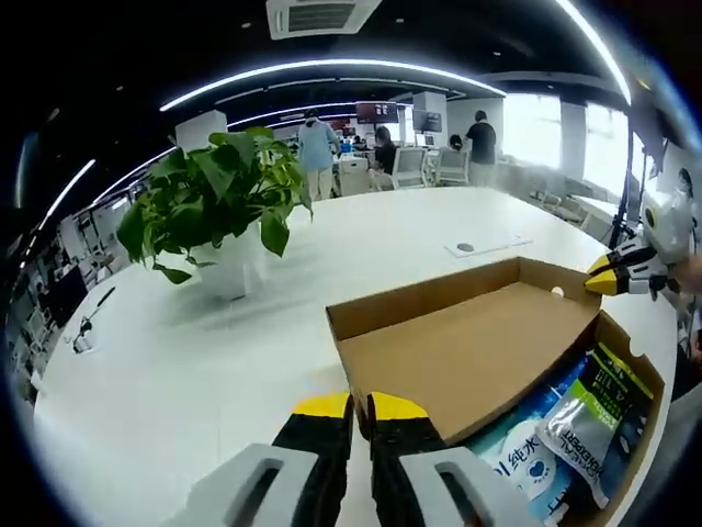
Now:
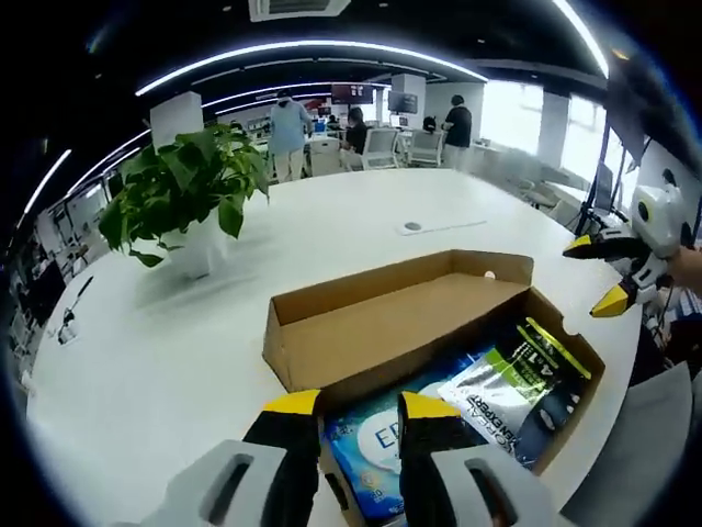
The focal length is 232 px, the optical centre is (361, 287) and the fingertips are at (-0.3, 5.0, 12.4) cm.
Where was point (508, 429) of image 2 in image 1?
[595, 460]
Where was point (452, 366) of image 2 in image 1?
[539, 401]
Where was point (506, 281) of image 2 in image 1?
[572, 300]
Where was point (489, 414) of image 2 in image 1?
[579, 448]
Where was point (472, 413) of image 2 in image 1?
[565, 449]
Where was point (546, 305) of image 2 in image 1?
[615, 329]
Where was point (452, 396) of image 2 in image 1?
[546, 434]
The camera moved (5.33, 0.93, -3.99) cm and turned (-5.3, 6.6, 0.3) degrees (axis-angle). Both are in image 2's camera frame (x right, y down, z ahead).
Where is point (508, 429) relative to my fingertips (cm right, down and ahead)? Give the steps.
Match in image 1: (595, 460)
Lens distortion: too large to triangulate
Depth by eye ≈ 13.7 cm
Right of the camera ≈ 12.2 cm
Down from the camera ≈ 11.9 cm
Offset = (right, down, depth) - fingertips = (12.2, 11.9, 13.7) - (-0.3, 5.0, 12.4) = (12.5, 6.9, 1.3) cm
Between the fingers? no
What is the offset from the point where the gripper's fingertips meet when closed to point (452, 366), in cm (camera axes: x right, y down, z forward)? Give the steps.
Match in image 1: (539, 401)
Lens distortion: too large to triangulate
Depth by eye ≈ 21.6 cm
Right of the camera ≈ 9.3 cm
Down from the camera ≈ 8.1 cm
Offset = (right, down, depth) - fingertips = (9.3, 8.1, 21.6) - (-0.3, 5.0, 12.4) = (9.6, 3.1, 9.2) cm
Between the fingers? no
